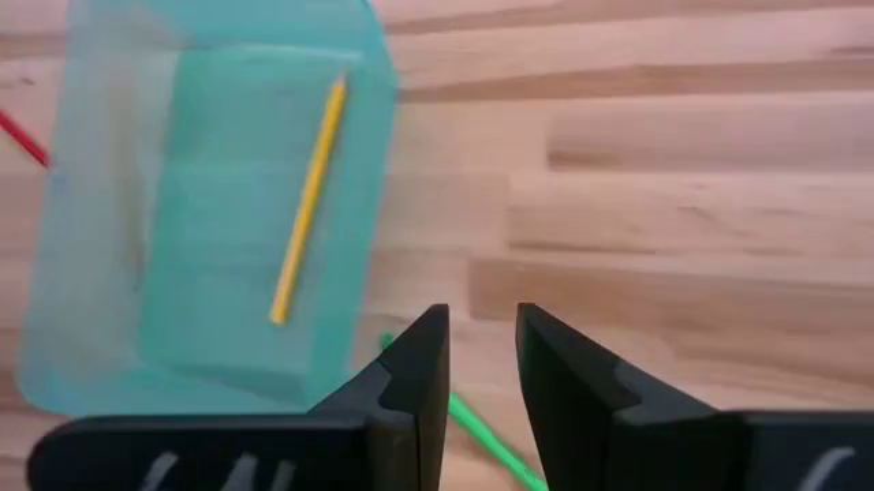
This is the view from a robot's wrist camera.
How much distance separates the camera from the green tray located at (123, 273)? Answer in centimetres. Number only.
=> 32.7
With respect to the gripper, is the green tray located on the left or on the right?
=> left
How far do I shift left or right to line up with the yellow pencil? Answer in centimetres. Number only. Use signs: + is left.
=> 10.3
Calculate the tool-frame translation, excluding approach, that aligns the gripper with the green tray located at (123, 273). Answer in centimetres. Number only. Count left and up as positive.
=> (25.2, -7.8)
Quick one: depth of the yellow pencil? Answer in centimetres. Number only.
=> 29.6
